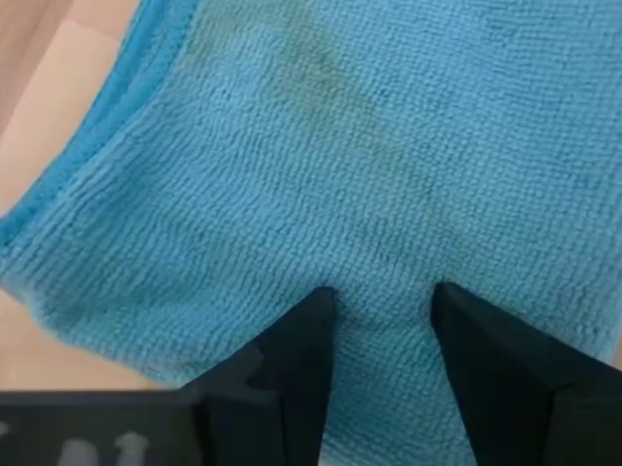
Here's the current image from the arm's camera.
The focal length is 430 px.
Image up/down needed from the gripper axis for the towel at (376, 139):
up
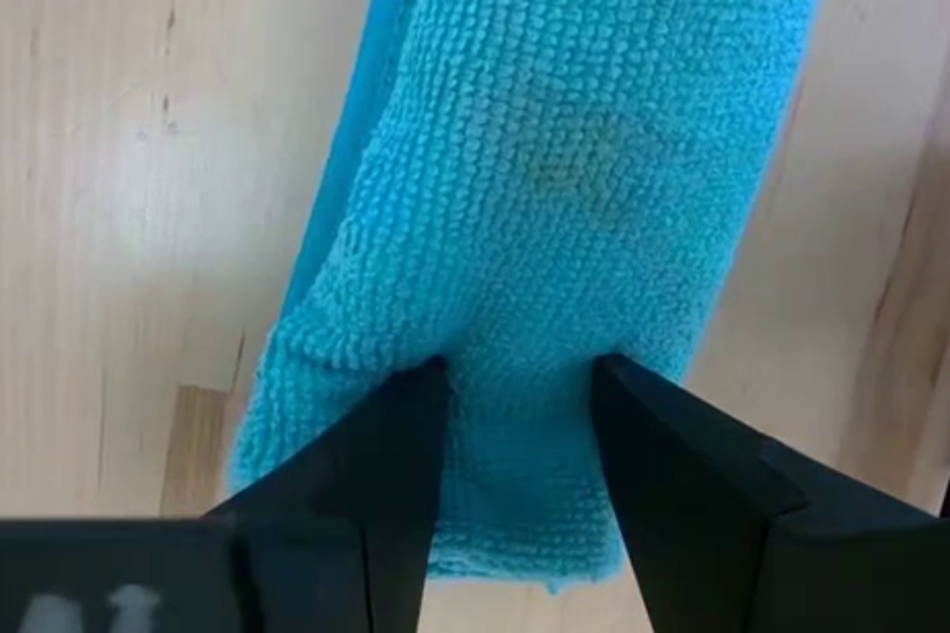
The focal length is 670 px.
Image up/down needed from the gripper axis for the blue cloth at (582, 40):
up
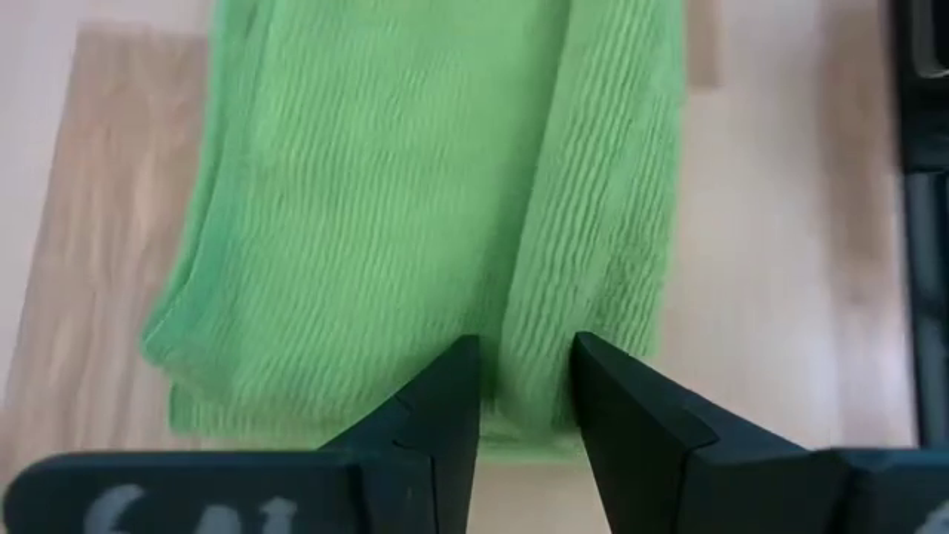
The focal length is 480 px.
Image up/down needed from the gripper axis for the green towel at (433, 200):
up
